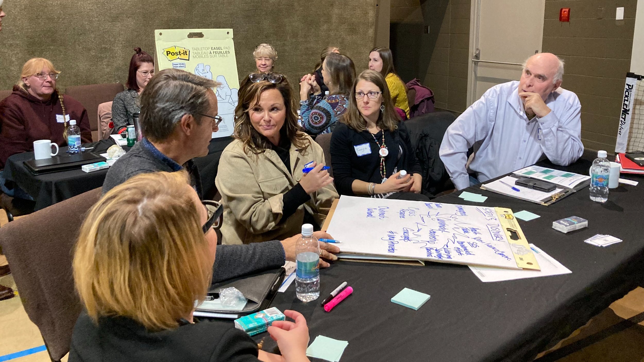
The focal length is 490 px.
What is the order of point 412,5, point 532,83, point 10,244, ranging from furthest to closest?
point 412,5 > point 532,83 > point 10,244

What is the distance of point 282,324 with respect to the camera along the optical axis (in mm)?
1169

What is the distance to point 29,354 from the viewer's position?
241 cm

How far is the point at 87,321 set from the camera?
2.95 feet

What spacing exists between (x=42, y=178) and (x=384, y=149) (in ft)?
6.59

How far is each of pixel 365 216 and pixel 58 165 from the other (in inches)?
84.1

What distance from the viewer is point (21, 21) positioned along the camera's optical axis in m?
5.11

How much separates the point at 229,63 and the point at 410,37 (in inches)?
191

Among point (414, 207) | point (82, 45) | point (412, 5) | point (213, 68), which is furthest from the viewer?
point (412, 5)

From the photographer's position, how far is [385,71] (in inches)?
206

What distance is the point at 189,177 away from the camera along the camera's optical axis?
1.77m

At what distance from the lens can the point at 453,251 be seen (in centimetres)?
162

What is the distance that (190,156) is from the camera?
1.81 metres

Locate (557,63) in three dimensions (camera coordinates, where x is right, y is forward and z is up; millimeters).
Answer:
(1282, 2658, 637)

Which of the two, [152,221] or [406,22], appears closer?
[152,221]

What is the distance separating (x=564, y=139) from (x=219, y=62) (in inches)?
116

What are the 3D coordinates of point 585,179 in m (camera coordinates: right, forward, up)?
(1.30, 2.41, 0.01)

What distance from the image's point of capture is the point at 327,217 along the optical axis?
1877mm

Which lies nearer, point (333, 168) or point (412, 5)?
point (333, 168)

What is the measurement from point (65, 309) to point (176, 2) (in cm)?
502

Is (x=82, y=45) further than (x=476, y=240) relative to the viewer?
Yes

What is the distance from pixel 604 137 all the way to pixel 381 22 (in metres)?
3.58

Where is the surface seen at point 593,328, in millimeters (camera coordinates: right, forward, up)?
(1382, 2488, -751)
